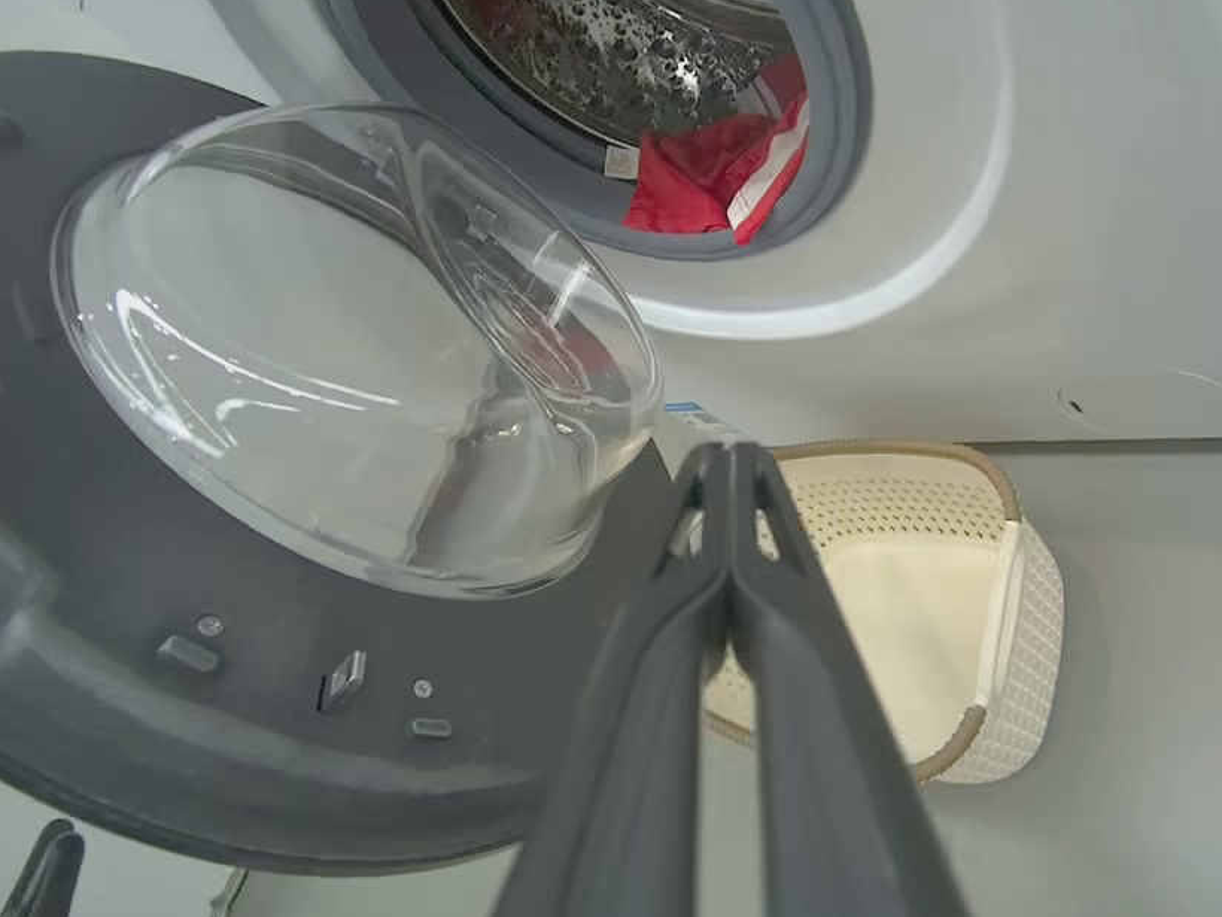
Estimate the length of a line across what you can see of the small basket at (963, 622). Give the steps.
Real size ≈ 21.2 cm
Endpoints: (884, 441), (1025, 764)
Size in the image = √((1025 − 884)² + (764 − 441)²) = 352 px
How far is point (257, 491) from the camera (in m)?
0.241
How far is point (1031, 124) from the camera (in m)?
0.301
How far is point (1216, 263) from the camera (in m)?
0.334
